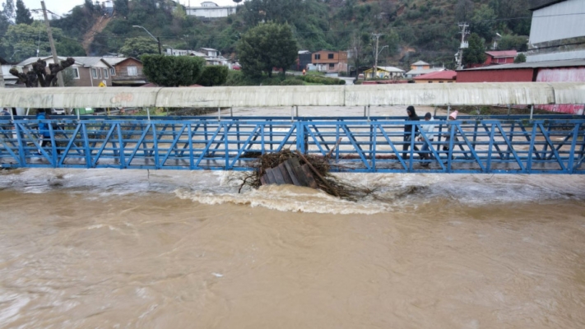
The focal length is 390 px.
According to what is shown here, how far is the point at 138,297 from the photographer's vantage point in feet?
17.9

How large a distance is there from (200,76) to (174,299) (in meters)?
30.8

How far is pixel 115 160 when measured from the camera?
31.9 ft

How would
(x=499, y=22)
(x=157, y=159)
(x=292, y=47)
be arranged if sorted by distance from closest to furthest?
(x=157, y=159) < (x=292, y=47) < (x=499, y=22)

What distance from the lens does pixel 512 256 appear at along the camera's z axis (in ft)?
21.4

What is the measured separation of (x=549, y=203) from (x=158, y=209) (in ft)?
30.0

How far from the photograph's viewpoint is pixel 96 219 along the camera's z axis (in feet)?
27.3

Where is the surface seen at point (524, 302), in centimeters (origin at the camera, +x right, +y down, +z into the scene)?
(316, 187, 527)

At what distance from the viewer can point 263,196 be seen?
8.78 metres

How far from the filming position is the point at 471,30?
6862cm

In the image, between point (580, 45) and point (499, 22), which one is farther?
point (499, 22)

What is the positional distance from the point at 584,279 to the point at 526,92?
3.91 meters

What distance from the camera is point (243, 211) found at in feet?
27.6

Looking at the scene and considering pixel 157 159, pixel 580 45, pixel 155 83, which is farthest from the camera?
pixel 155 83

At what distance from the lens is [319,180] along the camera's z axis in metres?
8.79

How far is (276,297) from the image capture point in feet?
17.7

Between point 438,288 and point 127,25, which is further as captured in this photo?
point 127,25

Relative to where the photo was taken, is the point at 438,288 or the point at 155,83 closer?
the point at 438,288

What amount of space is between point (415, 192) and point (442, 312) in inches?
208

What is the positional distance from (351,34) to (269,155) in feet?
252

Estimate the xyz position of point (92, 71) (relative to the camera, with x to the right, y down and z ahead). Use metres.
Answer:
(-21.73, -10.15, 42.09)

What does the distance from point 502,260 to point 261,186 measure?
5041mm

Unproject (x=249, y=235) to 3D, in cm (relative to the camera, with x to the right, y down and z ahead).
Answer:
(-81, 135, 733)
